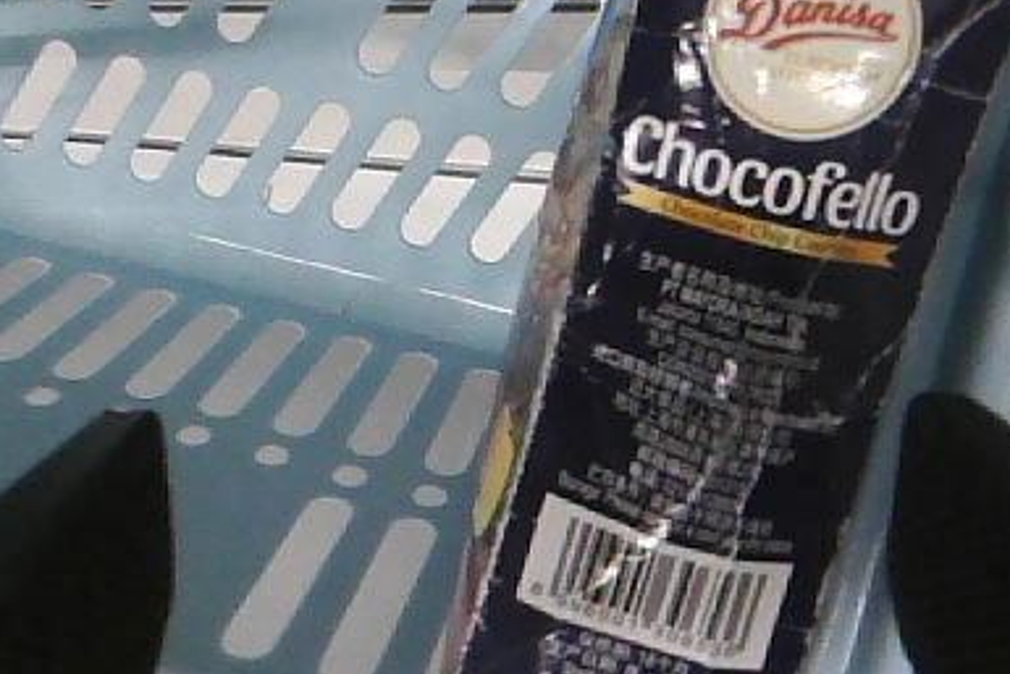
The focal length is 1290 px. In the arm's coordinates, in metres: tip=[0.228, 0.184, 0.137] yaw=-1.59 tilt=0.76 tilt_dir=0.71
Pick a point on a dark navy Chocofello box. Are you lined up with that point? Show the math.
Dark navy Chocofello box: pixel (762, 350)
Going straight down, the gripper lands at: (647, 487)
Error right in the image ~ 0.015 m
Error up in the image ~ 0.015 m
Image right, in the arm's axes = (cos(yaw), sin(yaw)) = (cos(-1.59), sin(-1.59)) = (-0.019, -1.000)
Image up, in the arm's axes = (-sin(yaw), cos(yaw)) = (1.000, -0.019)
Move = error right * image right + error up * image up = 0.015 * (-0.019, -1.000) + 0.015 * (1.000, -0.019) = (0.015, -0.015) m
Target = tip + move = (0.228, 0.184) + (0.015, -0.015) = (0.243, 0.169) m
Distance to move = sqrt(0.015**2 + (-0.015)**2) = 0.021 m
Lined up (within 0.02 m)? 0.021 >= 0.02, so no
